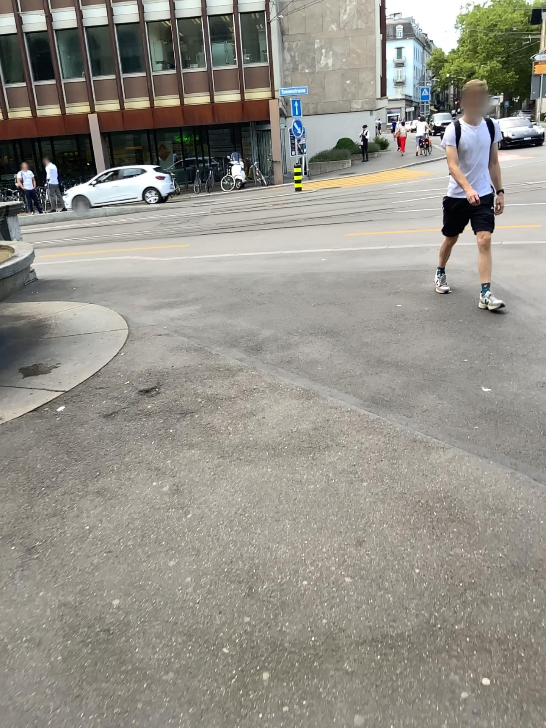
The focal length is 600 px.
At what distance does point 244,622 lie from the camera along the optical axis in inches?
79.6

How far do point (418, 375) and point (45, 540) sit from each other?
2501mm

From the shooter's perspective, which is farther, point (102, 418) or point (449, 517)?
point (102, 418)

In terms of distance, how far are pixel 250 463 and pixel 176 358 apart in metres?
1.83

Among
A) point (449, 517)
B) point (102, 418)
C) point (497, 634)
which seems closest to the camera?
point (497, 634)

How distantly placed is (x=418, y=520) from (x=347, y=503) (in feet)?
1.05

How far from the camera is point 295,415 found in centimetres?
358

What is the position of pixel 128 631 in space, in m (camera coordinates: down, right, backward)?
(0.92, -0.48, -2.02)

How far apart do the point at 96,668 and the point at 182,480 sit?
44.5 inches

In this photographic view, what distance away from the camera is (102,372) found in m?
4.50

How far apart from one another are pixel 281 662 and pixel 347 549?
60cm

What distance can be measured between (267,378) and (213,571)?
2.02m

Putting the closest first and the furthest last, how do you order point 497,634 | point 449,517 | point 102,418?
point 497,634 → point 449,517 → point 102,418

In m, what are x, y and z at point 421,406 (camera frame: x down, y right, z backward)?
(0.30, 0.88, -3.56)

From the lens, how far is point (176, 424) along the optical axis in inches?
141

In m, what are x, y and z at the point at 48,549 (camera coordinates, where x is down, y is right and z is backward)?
(0.79, -0.92, -2.49)

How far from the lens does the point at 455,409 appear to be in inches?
137

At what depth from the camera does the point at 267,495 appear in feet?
9.10

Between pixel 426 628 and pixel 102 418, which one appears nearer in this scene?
pixel 426 628

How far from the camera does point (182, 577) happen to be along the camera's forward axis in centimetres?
226

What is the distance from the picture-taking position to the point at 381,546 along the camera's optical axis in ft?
7.74

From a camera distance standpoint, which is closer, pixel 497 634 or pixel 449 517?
pixel 497 634

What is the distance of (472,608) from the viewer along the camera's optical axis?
6.63ft
